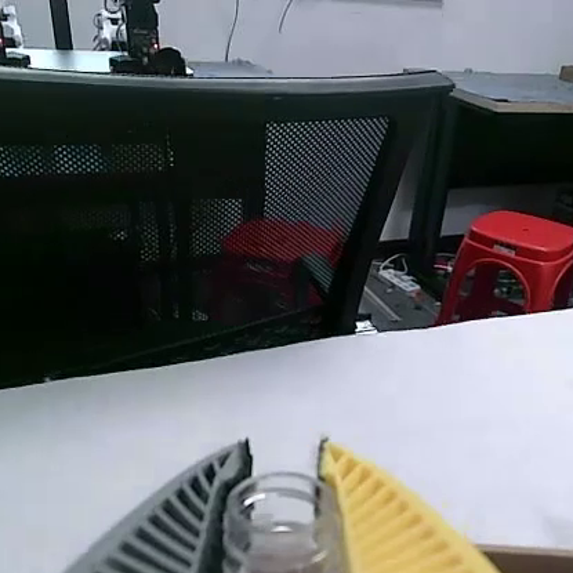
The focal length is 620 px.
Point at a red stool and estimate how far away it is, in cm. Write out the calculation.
Pixel: (510, 264)
Edge pixels: (455, 263), (570, 290)
Size in the image = sqrt((570 - 455)^2 + (290 - 263)^2) = 118 px
Real size: about 30.4 cm
Depth = focal length * real size / size in the image = 620 * 30.4 / 118 = 159.7 cm
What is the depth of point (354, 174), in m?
0.537
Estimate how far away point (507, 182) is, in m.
2.101
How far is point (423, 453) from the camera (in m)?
0.383
